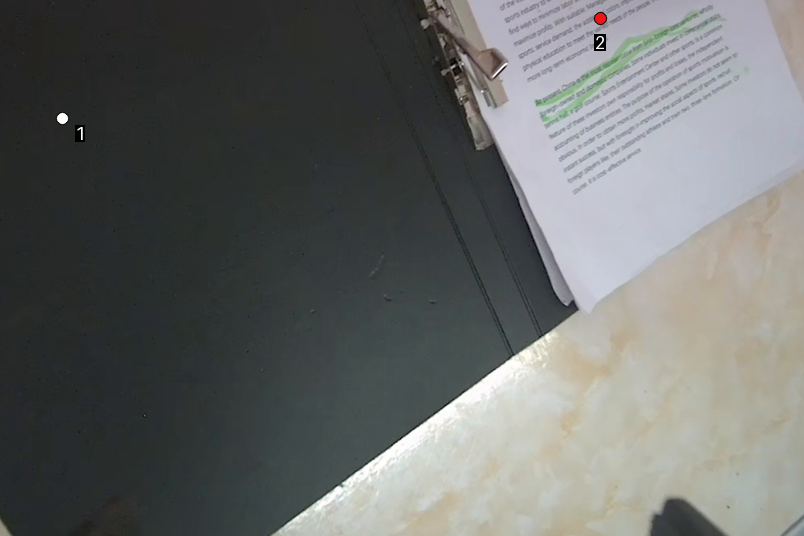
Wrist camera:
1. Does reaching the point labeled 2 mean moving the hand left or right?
right
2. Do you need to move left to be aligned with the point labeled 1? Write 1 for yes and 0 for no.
1
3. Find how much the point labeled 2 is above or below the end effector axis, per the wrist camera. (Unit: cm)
up 4.8
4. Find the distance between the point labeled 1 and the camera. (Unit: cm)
22.4
